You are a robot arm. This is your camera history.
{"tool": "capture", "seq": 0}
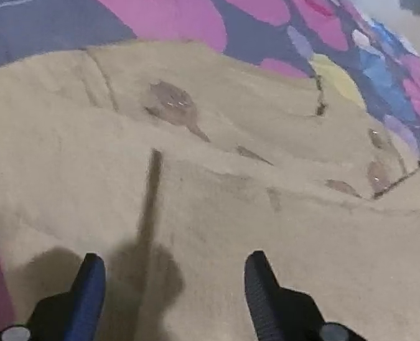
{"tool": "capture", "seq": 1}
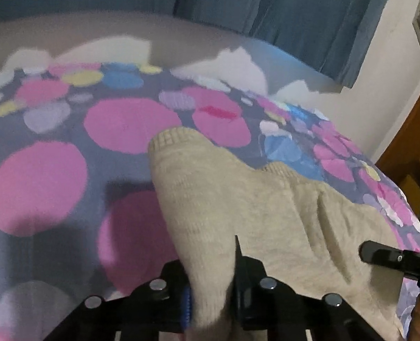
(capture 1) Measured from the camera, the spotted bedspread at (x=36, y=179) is 17.1 centimeters away.
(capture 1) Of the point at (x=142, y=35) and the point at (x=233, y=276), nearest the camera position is the point at (x=233, y=276).
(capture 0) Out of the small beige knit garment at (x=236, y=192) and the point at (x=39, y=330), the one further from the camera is the small beige knit garment at (x=236, y=192).
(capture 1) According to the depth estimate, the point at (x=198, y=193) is 10.0 centimeters from the camera.
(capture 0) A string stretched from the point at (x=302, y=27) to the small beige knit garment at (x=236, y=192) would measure 32.9 centimeters.
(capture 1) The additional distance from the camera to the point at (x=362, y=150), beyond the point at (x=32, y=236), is 137.4 centimeters.
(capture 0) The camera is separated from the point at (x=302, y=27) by 44.4 centimeters.
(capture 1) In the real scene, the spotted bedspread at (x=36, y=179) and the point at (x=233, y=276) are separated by 21.6 centimeters, point to point.
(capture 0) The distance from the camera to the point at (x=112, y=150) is 17.1 centimeters.
